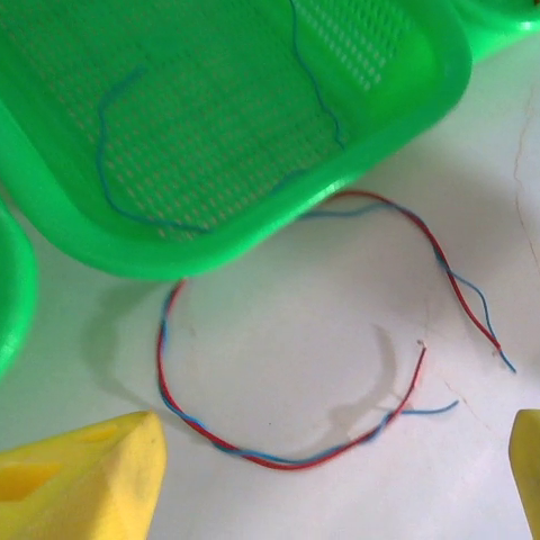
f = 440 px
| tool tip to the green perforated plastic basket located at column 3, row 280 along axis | 8.7 cm |
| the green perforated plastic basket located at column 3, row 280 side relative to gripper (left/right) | Left |
